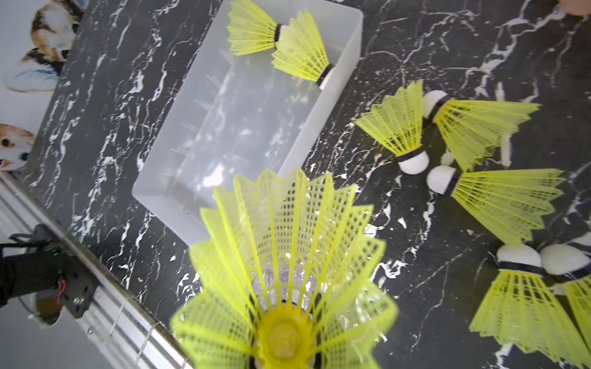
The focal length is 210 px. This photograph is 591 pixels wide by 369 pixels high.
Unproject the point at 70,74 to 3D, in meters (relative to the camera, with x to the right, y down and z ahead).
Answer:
(-0.464, -0.226, 0.442)

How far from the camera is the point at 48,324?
0.371 m

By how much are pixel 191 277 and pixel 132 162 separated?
0.707 ft

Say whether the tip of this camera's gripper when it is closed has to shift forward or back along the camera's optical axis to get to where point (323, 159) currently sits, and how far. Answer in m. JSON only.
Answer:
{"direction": "forward", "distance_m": 0.162}

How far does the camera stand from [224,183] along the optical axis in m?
0.295

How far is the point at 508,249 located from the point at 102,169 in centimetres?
57.7

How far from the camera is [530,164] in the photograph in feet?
0.643

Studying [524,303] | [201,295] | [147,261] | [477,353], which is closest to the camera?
[201,295]

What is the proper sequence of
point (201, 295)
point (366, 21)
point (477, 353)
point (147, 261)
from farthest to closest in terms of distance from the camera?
point (147, 261) → point (366, 21) → point (477, 353) → point (201, 295)

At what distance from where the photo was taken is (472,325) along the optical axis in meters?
0.180

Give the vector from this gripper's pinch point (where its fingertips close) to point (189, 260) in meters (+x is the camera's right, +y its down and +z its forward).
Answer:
(-0.143, 0.050, 0.209)

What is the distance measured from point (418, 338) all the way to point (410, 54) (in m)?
0.288

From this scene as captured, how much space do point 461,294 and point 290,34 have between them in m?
0.304

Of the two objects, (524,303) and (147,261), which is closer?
(524,303)

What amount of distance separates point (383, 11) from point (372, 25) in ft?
0.061

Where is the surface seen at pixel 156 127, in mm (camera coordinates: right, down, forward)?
(-219, -94, 348)

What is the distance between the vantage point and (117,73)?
1.286 ft

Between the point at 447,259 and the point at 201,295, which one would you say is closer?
the point at 201,295

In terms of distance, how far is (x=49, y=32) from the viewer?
0.473 m

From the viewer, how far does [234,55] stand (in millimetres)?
307

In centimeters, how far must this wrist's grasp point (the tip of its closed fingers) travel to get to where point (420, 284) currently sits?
18.8

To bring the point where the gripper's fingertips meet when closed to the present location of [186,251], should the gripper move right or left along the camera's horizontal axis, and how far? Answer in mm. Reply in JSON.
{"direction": "left", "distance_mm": 150}

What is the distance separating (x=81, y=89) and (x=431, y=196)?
2.109ft

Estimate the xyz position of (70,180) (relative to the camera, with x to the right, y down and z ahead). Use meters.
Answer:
(-0.427, -0.013, 0.408)

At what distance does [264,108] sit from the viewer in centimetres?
28.7

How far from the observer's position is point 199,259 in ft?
0.203

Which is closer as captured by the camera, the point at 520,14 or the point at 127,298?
the point at 520,14
